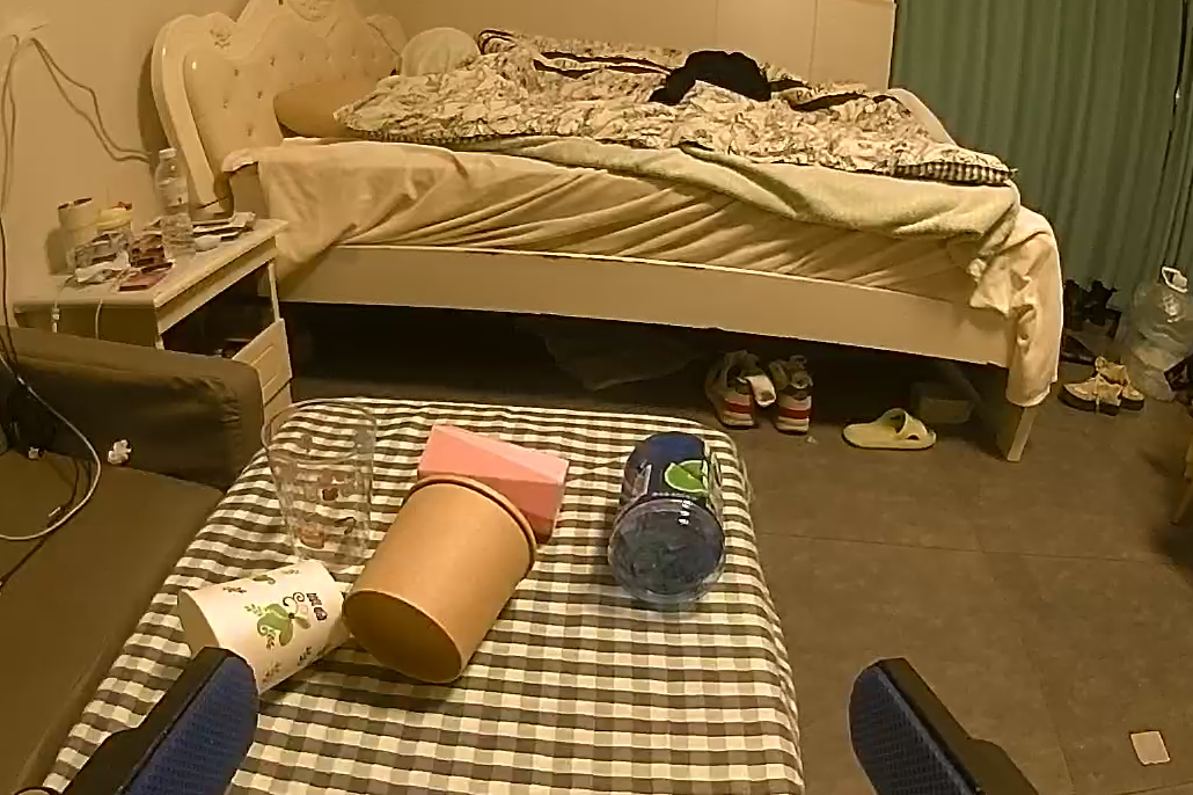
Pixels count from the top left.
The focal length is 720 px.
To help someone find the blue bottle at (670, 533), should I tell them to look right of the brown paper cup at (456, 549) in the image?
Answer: yes
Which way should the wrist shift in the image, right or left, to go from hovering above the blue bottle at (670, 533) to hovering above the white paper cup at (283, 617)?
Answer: left
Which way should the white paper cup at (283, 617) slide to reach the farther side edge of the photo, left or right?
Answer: right
